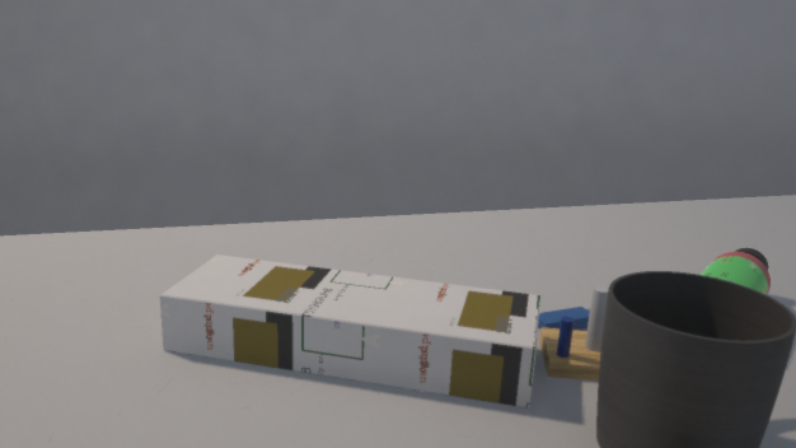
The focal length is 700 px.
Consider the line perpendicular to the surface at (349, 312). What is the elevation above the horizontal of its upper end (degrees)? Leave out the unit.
90
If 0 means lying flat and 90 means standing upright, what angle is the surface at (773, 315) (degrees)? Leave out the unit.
90
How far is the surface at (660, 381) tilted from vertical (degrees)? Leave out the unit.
2
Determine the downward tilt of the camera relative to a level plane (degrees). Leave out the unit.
17
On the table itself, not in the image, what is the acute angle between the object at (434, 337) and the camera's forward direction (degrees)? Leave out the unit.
78
